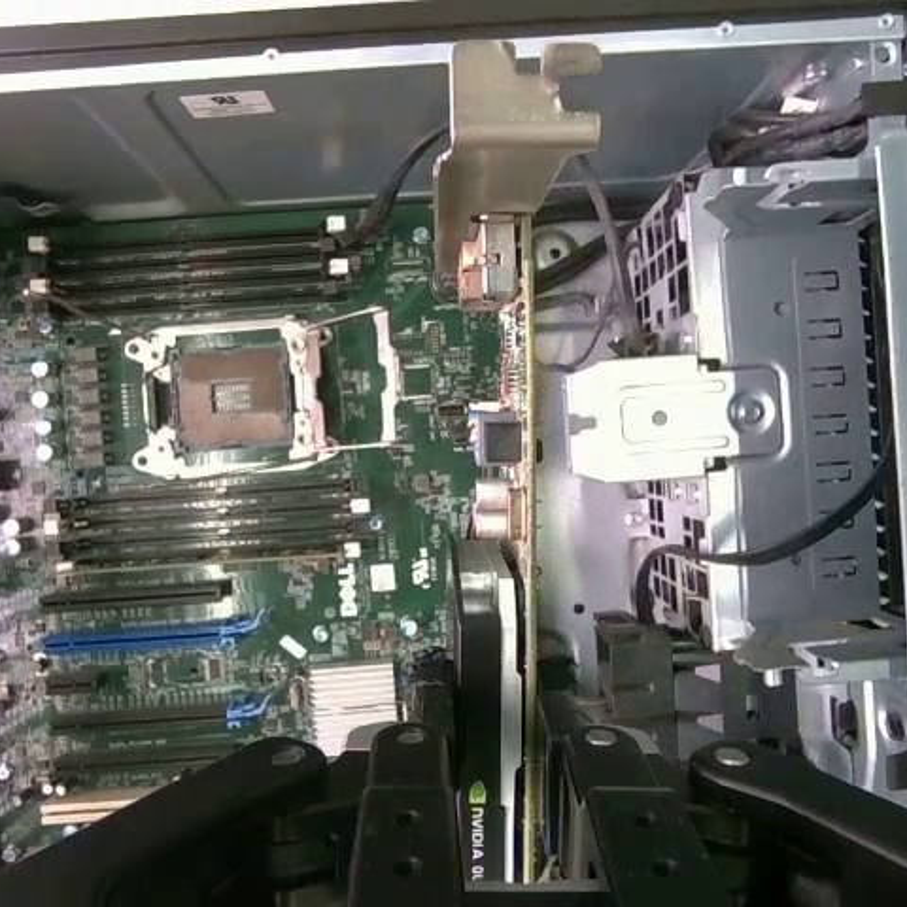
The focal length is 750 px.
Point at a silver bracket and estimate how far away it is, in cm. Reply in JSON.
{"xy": [656, 416], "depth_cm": 29.4}
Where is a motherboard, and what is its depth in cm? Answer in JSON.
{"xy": [216, 426], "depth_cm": 36.9}
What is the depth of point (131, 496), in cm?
37.0
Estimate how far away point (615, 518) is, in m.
0.390
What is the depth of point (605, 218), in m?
0.287
